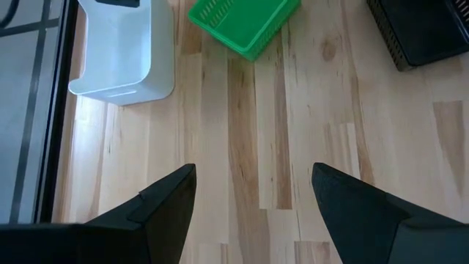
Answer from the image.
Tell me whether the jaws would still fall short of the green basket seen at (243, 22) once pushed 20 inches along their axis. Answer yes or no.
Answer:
no
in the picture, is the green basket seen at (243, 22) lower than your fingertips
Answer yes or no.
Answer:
no
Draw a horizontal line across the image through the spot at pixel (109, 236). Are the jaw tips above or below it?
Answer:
above
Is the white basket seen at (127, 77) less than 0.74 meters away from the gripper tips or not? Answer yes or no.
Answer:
yes
